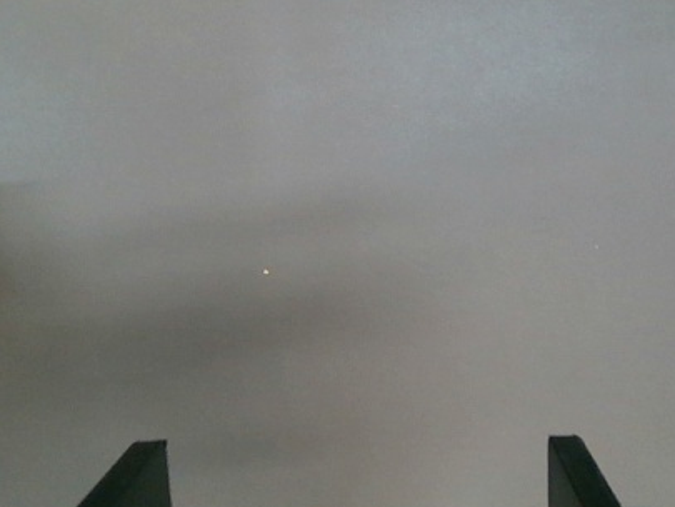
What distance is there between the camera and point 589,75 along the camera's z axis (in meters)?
0.554

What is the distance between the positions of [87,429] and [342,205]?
0.337m

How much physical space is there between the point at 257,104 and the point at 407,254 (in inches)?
7.65

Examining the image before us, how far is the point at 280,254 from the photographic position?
61.4 cm

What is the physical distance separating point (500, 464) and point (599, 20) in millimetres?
432

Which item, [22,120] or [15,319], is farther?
[15,319]

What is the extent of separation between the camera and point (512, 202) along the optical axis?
0.583m

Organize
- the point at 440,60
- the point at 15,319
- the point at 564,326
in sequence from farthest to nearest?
the point at 15,319 > the point at 564,326 > the point at 440,60

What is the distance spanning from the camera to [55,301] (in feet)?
2.115

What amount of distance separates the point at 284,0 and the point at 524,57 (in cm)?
22.0

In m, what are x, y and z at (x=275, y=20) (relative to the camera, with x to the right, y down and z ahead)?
(-0.055, -0.208, 0.571)

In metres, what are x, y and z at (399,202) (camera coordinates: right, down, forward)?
(0.057, -0.047, 0.594)

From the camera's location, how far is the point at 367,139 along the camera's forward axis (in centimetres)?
58.5

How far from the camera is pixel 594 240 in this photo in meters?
0.583

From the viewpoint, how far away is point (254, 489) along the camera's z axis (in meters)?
0.666

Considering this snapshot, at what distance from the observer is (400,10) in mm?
559

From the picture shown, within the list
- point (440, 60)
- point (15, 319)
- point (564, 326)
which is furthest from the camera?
point (15, 319)

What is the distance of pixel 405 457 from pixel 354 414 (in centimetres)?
6.8

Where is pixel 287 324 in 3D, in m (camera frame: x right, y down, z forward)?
(-0.046, 0.067, 0.627)

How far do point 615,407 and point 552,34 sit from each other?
1.186 feet

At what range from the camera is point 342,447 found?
648mm

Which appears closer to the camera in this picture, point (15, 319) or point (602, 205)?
point (602, 205)
